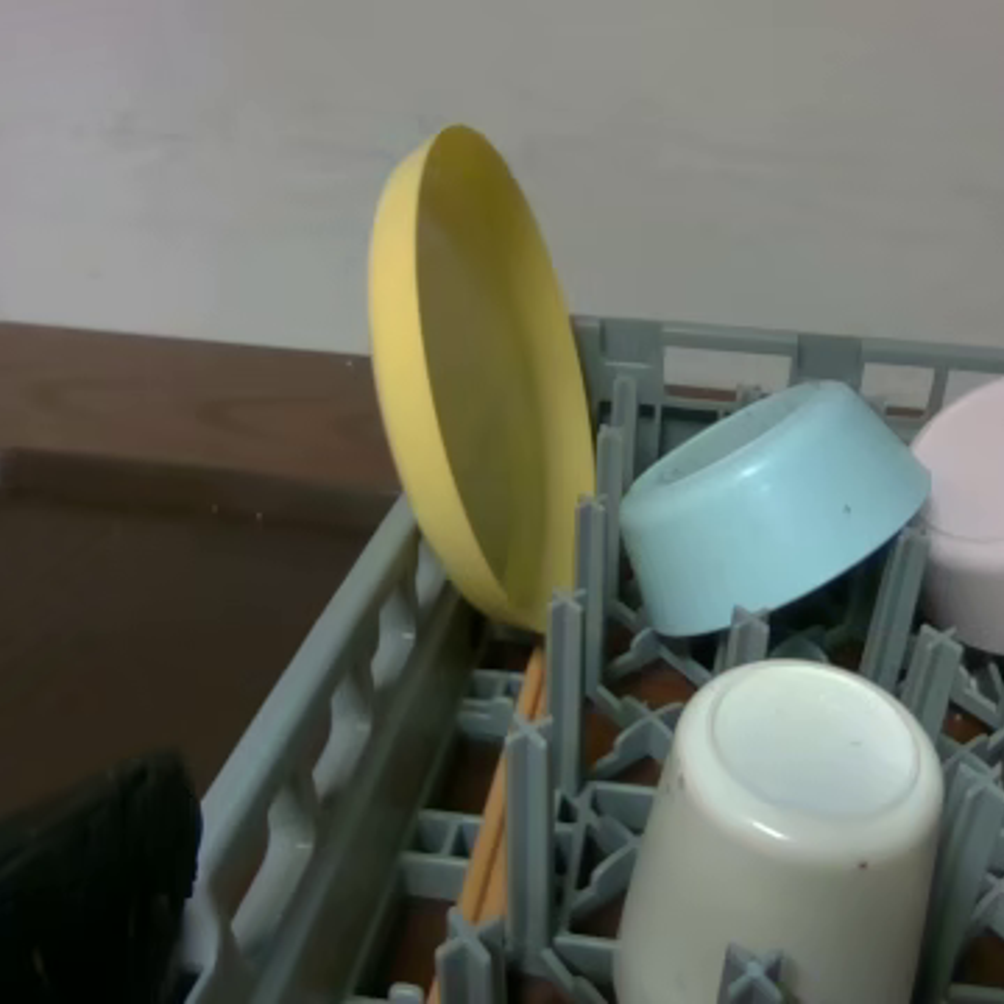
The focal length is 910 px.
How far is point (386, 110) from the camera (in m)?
0.56
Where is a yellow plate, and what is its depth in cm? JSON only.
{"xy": [469, 333], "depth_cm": 34.6}
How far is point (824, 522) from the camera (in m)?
0.30
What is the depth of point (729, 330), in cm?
43.9
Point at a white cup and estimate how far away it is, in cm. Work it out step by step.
Position in the image: (793, 821)
Edge pixels: (648, 821), (929, 865)
Size in the image = √((929 - 648)² + (865 - 821)²) = 284 px
Actual size ≈ 5.9 cm
Distance from the camera = focal length · actual size / size in the image = 910 · 5.9 / 284 = 18.9 cm
